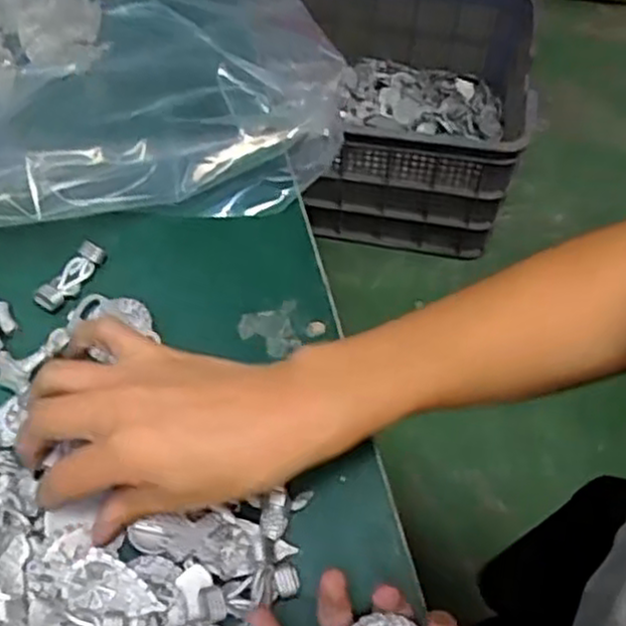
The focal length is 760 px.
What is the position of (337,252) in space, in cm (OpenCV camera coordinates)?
(4.3, -10.6, 132.4)

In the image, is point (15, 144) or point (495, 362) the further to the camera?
point (15, 144)

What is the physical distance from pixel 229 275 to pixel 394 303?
964 mm

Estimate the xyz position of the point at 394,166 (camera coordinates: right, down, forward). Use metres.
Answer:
(0.121, -0.219, 1.135)

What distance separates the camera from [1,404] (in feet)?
1.28

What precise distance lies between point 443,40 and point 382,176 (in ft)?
1.11

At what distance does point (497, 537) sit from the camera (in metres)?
1.14

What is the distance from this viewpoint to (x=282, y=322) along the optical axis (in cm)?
41.4

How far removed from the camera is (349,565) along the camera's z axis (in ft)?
1.17

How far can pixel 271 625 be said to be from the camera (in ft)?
1.01

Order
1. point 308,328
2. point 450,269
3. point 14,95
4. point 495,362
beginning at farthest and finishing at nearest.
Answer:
1. point 450,269
2. point 14,95
3. point 308,328
4. point 495,362

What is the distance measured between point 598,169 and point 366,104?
1.629ft

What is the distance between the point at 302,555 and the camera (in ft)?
1.17

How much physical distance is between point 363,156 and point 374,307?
1.113 feet

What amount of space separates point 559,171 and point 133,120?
1154 millimetres

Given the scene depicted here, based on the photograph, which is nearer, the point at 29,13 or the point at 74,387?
the point at 74,387

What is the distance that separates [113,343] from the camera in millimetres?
340

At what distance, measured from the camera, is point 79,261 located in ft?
1.39

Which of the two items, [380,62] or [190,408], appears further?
[380,62]

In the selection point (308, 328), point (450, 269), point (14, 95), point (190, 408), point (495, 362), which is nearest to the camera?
point (190, 408)

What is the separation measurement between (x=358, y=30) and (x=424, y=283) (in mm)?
447

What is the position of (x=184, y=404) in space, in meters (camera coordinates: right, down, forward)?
(-0.053, 0.038, 0.314)

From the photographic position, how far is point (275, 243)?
0.44m
